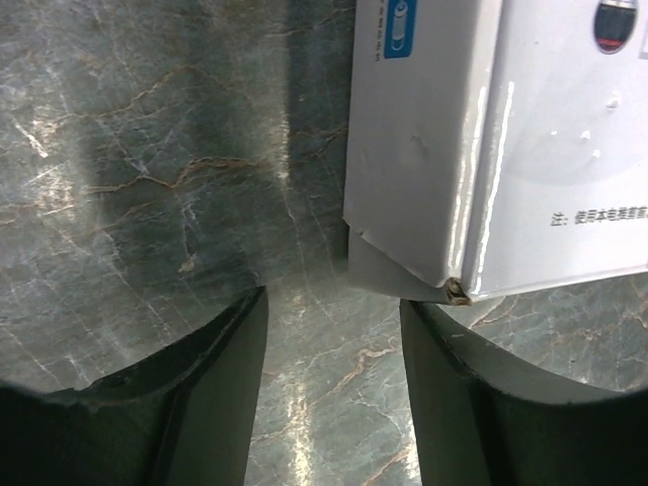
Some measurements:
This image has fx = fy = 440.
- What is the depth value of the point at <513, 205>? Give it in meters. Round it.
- 0.10 m.
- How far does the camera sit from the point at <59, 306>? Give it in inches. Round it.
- 5 in.
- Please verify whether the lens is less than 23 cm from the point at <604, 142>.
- Yes.
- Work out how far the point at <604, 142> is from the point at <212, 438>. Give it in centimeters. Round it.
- 11 cm.
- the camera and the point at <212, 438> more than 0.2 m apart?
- No.
